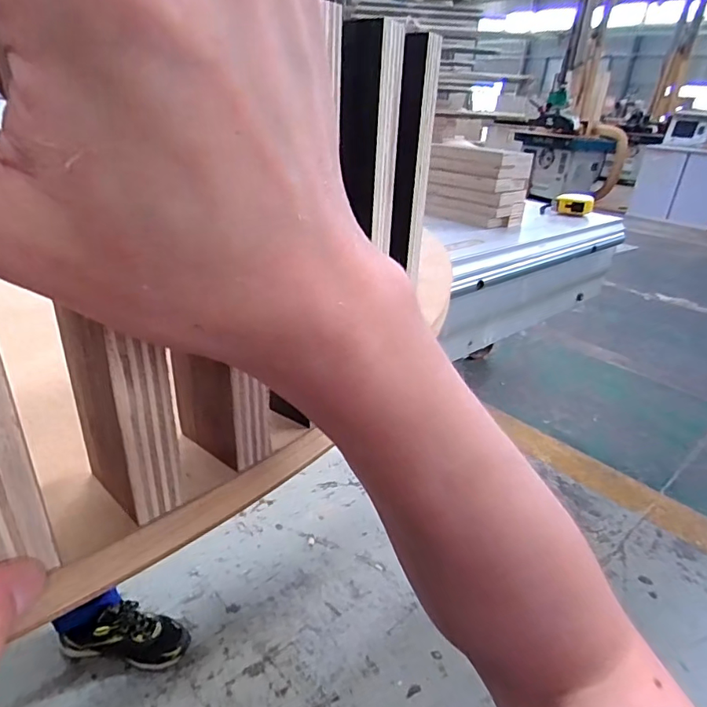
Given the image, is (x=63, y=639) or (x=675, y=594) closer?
(x=63, y=639)

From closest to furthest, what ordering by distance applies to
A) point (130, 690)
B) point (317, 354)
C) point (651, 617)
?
point (317, 354) → point (130, 690) → point (651, 617)

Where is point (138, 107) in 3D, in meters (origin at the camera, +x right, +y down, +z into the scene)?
(-0.037, -0.042, 0.085)

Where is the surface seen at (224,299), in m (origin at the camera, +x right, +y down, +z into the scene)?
(-0.030, -0.012, 0.114)

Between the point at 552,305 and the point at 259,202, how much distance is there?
2.890 feet

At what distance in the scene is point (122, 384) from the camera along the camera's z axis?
150 millimetres

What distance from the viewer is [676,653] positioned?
104.0 centimetres

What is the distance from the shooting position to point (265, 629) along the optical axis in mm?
1084

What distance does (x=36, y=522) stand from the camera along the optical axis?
5.73 inches

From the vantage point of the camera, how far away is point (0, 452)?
13.3 centimetres

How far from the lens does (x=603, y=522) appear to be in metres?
1.400

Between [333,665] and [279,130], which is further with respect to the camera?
[333,665]

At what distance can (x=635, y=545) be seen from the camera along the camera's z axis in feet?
4.225

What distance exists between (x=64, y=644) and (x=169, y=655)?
8.56 inches

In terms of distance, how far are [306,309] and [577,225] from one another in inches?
36.94

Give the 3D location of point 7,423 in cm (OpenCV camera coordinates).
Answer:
(-9.1, 1.8, 13.1)

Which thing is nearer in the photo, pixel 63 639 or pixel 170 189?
pixel 170 189

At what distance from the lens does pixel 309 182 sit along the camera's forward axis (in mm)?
119

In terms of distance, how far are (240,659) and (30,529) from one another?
1.057 metres

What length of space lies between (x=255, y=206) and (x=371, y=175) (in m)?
0.124

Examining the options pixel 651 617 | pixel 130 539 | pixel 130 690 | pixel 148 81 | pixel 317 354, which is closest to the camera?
pixel 148 81

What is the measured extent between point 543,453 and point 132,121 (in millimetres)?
1778

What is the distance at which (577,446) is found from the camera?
1678mm
